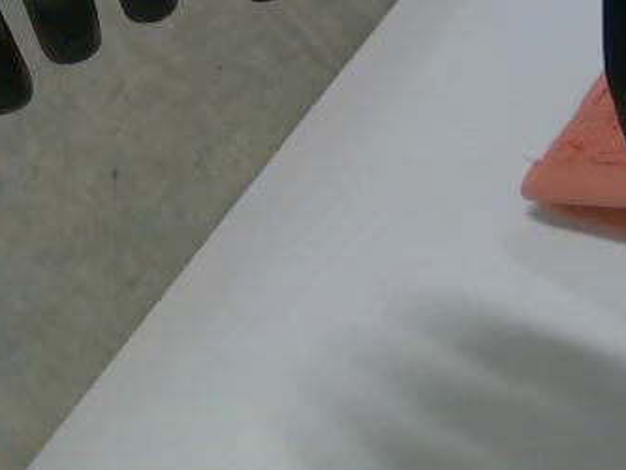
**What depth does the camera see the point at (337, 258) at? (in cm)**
roughly 40.9 cm

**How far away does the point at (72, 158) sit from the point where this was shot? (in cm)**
roughly 62.2 cm

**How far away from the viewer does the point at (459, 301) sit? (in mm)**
roughly 293 mm

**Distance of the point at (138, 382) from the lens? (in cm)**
roughly 54.5 cm

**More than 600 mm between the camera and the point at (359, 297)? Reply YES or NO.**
NO

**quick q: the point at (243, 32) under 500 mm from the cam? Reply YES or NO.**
NO

